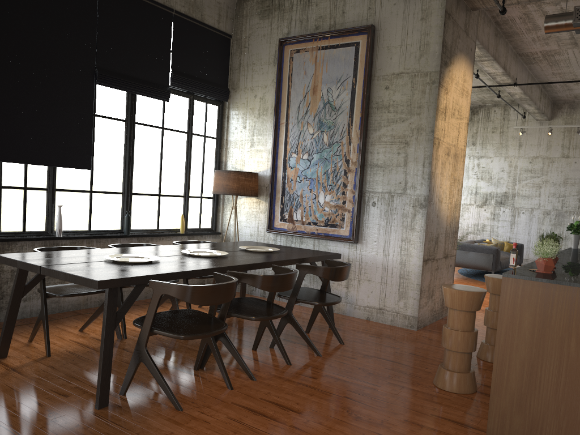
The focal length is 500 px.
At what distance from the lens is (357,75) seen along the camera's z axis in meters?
7.27

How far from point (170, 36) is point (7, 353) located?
5.07 m

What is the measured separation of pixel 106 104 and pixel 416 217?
454cm

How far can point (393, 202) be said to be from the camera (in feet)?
23.2

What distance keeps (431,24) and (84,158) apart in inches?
195

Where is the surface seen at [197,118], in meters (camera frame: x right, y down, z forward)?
(-1.53, -1.92, 8.34)

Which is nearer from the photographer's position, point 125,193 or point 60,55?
point 60,55

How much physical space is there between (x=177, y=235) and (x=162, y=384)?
14.1 feet

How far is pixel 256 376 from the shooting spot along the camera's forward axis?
4.77 metres

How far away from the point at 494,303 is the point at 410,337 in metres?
1.23

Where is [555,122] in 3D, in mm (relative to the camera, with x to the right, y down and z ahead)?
(8361, -3510, 15784)

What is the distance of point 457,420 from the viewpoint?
4090mm

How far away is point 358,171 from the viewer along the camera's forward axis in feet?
23.7

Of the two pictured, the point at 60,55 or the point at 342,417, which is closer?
the point at 342,417

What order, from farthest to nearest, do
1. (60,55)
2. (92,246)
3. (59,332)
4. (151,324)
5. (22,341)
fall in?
(92,246)
(60,55)
(59,332)
(22,341)
(151,324)

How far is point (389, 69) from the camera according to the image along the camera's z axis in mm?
7046

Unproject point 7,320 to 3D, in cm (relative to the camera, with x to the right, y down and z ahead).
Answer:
(-267, 82, 473)

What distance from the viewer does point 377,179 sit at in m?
7.19

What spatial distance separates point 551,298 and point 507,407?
896 millimetres

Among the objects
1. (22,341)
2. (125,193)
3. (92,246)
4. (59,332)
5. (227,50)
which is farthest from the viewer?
(227,50)

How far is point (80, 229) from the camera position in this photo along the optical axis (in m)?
6.79

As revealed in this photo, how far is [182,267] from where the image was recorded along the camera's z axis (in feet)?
15.2

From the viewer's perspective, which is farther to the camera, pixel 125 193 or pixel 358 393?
pixel 125 193
